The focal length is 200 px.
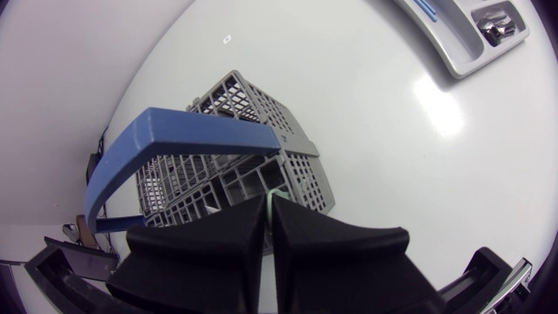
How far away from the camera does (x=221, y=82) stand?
165 mm

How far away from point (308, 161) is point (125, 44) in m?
0.642

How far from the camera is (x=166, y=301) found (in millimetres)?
26

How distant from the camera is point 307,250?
0.036 meters

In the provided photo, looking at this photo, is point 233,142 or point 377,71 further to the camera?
point 377,71

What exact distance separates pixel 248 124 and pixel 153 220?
0.192 metres

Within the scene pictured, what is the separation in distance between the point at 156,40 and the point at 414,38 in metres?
0.671

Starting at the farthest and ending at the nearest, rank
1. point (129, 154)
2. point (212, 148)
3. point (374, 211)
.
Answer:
1. point (374, 211)
2. point (212, 148)
3. point (129, 154)

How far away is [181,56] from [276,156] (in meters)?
0.416

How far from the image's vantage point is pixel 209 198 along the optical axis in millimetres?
165

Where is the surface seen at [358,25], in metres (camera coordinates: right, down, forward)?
(0.124, -0.172, 0.223)

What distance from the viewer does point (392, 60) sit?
7.91 inches

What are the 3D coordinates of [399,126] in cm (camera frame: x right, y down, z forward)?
(15.0, -2.4, 19.6)

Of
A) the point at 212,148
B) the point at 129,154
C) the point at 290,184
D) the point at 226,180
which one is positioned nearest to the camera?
the point at 129,154

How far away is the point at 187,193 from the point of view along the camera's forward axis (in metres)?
0.175

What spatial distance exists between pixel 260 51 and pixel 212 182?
232 mm

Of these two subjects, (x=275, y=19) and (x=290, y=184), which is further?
(x=275, y=19)

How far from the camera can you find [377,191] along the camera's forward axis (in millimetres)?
203

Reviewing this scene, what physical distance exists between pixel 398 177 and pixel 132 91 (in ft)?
2.494

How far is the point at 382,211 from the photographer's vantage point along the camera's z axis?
0.197 metres

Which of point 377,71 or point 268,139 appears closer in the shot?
point 268,139

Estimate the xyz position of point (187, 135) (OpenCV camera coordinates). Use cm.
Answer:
(-3.4, -0.5, 7.6)

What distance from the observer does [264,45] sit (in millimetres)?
294
